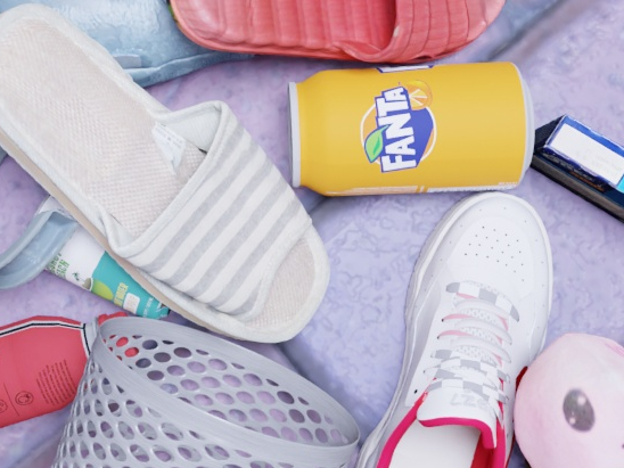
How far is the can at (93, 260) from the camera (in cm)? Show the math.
Opposite edges: (44, 201), (166, 317)
True size ≈ 10.8 cm
Size in the image = √((166 - 44)² + (317 - 201)²) = 168 px
Focal length ≈ 1040 px
Depth = focal length × true size / size in the image = 1040 × 10.8 / 168 = 66.9 cm
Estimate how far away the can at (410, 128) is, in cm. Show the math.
Opposite edges: (291, 134), (533, 123)
True size ≈ 15.1 cm
Size in the image = √((533 - 291)² + (134 - 123)²) = 242 px
Depth = focal length × true size / size in the image = 1040 × 15.1 / 242 = 64.9 cm
